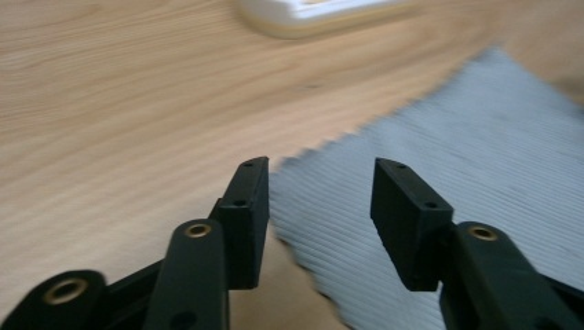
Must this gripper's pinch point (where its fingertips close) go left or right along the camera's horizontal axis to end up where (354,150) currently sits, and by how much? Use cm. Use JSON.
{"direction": "right", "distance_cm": 2.6}

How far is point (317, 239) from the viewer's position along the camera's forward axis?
13.5 cm

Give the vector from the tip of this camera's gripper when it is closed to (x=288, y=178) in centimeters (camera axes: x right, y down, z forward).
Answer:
(-1.1, -0.1, 3.7)

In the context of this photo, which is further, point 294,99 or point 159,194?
point 294,99

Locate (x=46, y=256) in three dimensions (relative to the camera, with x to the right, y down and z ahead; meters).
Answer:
(-0.094, 0.035, 0.113)

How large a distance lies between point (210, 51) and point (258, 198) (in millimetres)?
138

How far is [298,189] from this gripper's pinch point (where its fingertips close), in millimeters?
35

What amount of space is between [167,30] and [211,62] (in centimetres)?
4.0

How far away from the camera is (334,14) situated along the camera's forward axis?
0.706ft

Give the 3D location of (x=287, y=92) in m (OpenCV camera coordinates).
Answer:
(-0.003, -0.043, 0.179)

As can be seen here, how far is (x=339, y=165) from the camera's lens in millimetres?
160

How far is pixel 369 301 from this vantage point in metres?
0.125

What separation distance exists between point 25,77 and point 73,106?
0.105 feet

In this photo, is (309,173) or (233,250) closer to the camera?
(233,250)

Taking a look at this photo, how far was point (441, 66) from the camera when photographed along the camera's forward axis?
0.228 m

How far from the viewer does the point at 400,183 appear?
0.083 meters

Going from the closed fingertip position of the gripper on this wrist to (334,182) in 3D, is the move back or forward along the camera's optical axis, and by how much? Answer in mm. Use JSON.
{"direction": "forward", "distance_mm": 40}

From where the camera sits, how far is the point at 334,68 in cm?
20.0

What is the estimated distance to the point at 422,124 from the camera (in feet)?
0.627

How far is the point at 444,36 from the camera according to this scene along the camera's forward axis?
0.253 m

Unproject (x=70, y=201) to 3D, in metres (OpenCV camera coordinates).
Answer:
(-0.093, 0.015, 0.124)

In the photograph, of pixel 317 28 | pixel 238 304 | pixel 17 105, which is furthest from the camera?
pixel 317 28

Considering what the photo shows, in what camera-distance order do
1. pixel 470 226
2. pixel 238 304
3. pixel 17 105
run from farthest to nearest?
pixel 17 105
pixel 238 304
pixel 470 226

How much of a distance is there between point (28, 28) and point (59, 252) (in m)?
0.141

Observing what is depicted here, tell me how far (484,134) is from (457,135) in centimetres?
2.2

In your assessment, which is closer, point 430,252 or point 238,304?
point 430,252

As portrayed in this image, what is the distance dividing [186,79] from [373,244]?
5.30 inches
